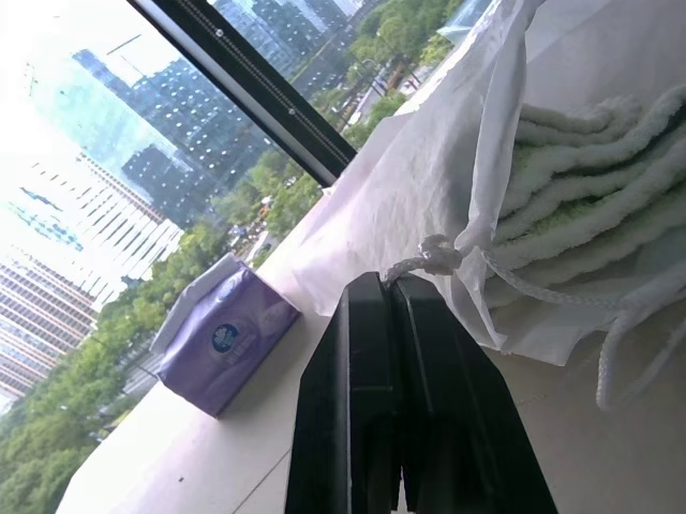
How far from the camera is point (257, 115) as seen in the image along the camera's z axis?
87.3cm

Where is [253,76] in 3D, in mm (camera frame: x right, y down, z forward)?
(-178, -361, 827)

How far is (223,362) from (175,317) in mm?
68

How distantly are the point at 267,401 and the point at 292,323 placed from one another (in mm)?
80

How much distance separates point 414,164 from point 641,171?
80mm

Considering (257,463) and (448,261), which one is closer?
(448,261)

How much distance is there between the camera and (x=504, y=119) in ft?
0.361

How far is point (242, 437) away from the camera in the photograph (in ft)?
1.004

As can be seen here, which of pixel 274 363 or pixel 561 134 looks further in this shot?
pixel 274 363

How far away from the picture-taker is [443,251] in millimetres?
97

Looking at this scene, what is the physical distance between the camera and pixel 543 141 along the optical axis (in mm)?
152

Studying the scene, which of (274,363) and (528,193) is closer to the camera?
(528,193)

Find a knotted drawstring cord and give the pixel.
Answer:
[436, 256]

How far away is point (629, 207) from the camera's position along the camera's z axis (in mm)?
143

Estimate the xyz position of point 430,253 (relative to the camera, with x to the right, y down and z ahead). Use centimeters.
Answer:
(1.9, -0.1, 9.5)

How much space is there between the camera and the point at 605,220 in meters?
0.141

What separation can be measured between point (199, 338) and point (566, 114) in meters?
0.301

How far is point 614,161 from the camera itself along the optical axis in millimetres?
149
